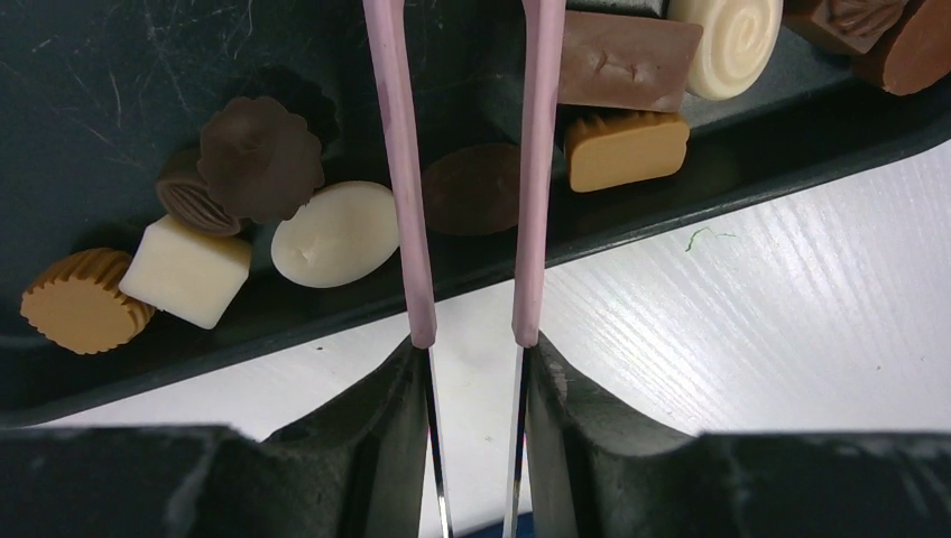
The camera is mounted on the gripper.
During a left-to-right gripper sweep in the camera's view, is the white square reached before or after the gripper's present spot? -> before
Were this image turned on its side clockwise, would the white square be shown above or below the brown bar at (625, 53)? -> above
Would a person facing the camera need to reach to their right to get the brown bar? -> no
